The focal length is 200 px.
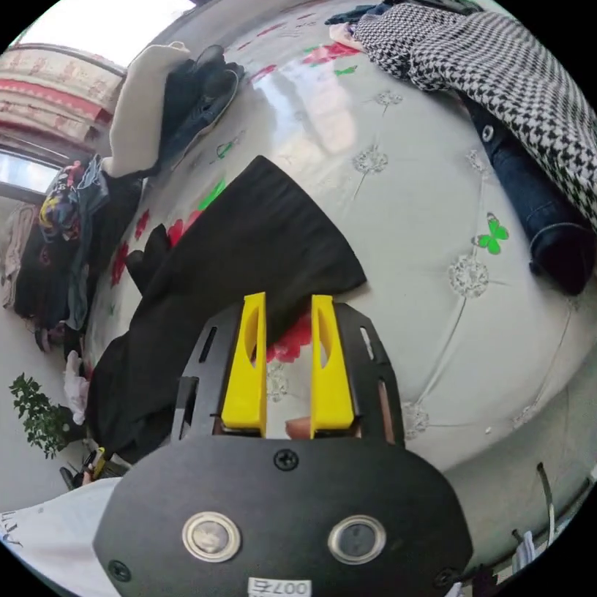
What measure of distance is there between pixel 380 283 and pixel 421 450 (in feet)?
0.40

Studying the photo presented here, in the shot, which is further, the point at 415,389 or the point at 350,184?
the point at 350,184

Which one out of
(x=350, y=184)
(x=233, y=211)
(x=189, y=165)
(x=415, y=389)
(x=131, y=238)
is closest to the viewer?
(x=415, y=389)

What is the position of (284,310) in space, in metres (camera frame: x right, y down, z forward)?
(-0.011, 0.010, 0.163)

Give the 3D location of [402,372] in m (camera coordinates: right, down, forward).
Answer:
(0.069, 0.049, 0.123)

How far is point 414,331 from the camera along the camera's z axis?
12.4cm

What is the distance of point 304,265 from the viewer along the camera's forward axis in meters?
0.17

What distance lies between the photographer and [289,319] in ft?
0.53

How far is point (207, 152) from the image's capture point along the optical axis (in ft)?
0.92

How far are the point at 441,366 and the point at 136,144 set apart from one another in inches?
21.73

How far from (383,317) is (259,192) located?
0.556 ft

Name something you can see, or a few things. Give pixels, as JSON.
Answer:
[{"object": "houndstooth garment", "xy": [511, 74]}]

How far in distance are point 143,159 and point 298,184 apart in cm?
36.9

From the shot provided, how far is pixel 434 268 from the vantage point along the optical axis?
12.4 cm

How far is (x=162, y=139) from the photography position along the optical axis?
0.30 metres

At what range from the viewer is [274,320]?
16.6 cm

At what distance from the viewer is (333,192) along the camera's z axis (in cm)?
16.5

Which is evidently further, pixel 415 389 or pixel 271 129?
pixel 271 129
